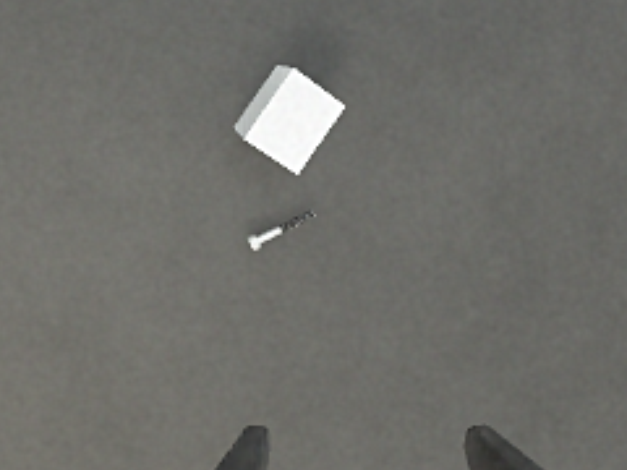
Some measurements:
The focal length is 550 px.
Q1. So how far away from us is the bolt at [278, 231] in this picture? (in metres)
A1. 0.191

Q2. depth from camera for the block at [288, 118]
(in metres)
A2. 0.160

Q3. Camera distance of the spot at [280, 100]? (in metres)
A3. 0.158

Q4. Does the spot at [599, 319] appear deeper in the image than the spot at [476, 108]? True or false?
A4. True

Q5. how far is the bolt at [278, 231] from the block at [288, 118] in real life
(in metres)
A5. 0.046

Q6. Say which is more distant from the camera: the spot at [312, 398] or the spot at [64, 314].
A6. spot at [312, 398]

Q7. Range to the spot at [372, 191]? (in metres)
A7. 0.201

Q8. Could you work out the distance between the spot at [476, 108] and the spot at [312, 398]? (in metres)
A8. 0.135

